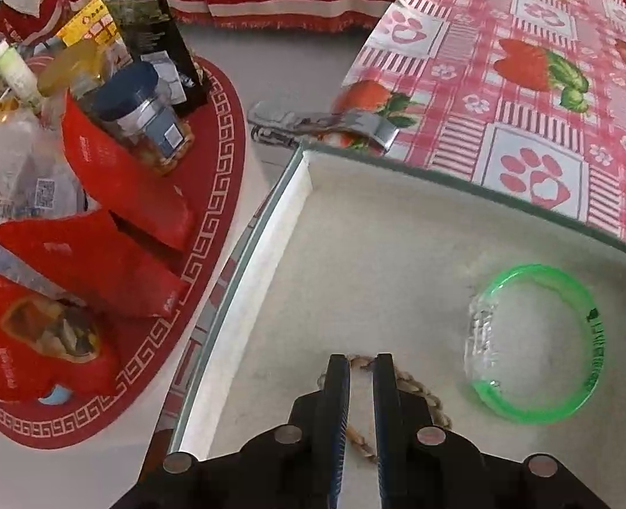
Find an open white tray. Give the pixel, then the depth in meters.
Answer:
(359, 235), 0.180 meters

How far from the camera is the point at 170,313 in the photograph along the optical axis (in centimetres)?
39.4

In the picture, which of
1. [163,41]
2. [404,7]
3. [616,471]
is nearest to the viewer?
[616,471]

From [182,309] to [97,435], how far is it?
213 millimetres

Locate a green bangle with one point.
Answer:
(536, 344)

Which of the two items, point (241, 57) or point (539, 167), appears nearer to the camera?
point (539, 167)

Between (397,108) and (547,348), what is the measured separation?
175mm

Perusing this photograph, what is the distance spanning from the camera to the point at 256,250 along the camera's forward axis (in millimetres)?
156

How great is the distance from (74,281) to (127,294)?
0.193ft

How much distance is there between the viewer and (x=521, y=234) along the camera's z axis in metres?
0.154

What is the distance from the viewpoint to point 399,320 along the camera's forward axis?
160 mm

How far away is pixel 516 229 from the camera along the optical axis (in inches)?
6.06

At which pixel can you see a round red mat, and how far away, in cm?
(203, 236), 43.2 cm

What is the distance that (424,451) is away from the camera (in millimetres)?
68

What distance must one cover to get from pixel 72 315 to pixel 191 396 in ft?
1.029

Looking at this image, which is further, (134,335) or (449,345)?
(134,335)

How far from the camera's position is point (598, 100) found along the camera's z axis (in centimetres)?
20.3

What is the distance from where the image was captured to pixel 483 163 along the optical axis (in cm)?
19.3

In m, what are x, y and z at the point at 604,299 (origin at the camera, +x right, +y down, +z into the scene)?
(0.154, 0.023, 0.144)

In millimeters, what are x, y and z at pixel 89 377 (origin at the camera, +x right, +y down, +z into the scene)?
(-260, 132, 334)
